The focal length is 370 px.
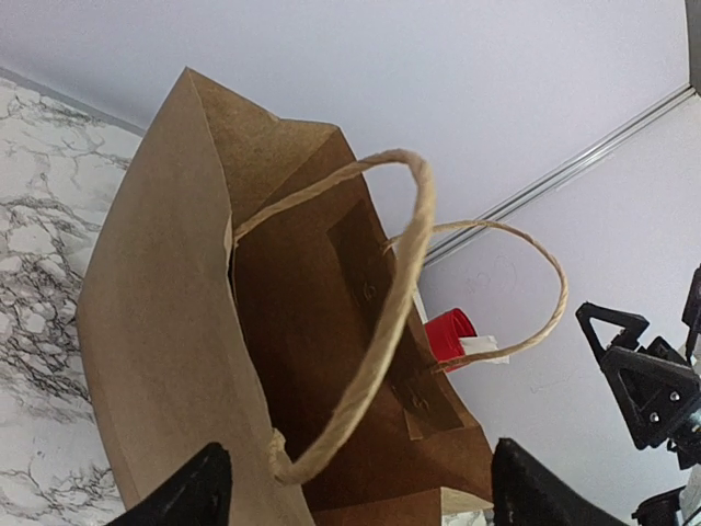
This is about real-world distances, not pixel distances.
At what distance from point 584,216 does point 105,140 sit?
992 millimetres

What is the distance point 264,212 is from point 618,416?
800 millimetres

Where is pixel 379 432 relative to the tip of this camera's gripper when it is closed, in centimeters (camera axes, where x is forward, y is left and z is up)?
(12.7, -1.3, -5.0)

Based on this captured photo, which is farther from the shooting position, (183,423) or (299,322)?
(299,322)

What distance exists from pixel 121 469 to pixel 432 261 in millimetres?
933

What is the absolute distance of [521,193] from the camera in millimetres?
888

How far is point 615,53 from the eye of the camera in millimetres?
542

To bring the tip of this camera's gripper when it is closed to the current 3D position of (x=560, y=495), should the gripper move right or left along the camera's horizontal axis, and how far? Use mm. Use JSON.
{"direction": "right", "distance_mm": 41}

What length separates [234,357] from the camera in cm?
12.9

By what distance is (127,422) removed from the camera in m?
0.214

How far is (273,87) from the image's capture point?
0.528m

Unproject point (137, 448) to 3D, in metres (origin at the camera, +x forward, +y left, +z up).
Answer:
(0.209, 0.155, -0.126)

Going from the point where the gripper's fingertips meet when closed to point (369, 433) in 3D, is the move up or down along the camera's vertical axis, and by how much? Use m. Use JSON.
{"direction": "down", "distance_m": 0.052}

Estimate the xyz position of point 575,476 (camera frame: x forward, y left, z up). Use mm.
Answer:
(629, -479, -451)

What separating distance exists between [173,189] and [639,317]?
15.17 inches

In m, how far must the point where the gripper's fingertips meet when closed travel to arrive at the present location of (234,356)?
0.062

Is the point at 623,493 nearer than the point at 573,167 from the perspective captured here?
Yes

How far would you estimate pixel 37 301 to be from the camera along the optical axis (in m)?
0.283

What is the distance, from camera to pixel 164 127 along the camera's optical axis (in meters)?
0.163

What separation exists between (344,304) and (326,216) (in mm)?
58

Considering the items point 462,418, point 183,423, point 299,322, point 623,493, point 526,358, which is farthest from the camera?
point 526,358

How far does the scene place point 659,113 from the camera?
66.4cm

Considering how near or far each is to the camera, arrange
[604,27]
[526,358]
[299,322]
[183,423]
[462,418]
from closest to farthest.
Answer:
[183,423] → [462,418] → [299,322] → [604,27] → [526,358]

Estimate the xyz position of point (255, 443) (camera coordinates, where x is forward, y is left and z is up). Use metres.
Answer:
(0.122, 0.037, -0.063)

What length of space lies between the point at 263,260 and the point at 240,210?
41 millimetres

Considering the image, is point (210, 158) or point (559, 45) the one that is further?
point (559, 45)

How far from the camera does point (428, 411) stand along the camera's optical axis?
204 millimetres
